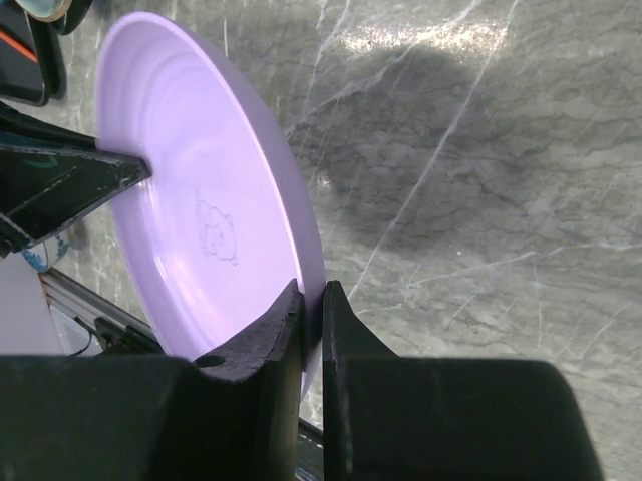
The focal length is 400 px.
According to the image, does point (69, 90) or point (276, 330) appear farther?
point (69, 90)

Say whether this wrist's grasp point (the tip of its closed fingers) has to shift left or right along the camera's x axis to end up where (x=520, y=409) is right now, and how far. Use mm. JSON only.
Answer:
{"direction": "right", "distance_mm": 20}

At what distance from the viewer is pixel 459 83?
232mm

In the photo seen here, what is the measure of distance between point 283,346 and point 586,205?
20.8 centimetres

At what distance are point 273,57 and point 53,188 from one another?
0.573 ft

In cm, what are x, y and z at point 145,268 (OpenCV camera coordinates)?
(-11.3, 1.8, 24.2)

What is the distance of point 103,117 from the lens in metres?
0.224

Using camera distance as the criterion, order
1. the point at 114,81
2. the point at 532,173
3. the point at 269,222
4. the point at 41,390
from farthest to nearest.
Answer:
1. the point at 532,173
2. the point at 114,81
3. the point at 269,222
4. the point at 41,390

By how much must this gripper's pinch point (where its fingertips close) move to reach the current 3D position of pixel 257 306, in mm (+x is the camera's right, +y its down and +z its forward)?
(-29, 14, 40)

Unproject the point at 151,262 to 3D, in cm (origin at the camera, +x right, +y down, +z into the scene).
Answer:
(-11.0, 1.5, 24.6)

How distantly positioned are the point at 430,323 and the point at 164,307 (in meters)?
0.190

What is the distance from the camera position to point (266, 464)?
0.068 metres

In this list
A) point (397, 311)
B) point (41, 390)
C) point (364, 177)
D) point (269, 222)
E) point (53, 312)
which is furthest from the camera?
point (53, 312)

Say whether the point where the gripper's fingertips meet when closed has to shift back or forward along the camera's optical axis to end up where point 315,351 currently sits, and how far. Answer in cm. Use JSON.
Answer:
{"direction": "back", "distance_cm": 7.0}

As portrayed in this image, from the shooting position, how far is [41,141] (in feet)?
0.745

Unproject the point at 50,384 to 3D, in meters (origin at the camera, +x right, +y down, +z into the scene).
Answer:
(-0.023, 0.012, 0.032)

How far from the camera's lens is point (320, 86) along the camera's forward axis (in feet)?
0.928

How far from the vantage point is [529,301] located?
25.3 cm

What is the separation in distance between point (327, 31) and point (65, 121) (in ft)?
1.349

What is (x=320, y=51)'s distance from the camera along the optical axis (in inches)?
10.77

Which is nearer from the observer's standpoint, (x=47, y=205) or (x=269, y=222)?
(x=269, y=222)

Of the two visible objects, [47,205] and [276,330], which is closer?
[276,330]

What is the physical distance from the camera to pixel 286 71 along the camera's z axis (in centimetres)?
29.4

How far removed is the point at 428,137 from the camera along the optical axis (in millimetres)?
253

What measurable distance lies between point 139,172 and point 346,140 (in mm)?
140

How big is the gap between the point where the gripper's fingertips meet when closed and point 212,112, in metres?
0.087

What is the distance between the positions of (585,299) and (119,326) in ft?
2.055
